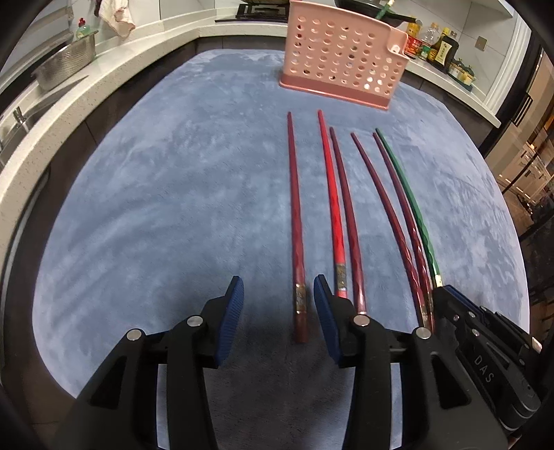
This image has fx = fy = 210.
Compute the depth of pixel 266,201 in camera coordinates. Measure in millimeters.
Somewhere near 172 mm.

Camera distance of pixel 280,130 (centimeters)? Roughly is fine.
About 22 cm from the camera.

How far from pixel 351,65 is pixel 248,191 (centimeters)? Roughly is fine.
Somewhere around 24 cm.

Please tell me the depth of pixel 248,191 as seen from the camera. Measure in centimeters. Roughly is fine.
It's 18 cm away.

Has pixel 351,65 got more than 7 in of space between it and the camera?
yes

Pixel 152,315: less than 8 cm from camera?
no

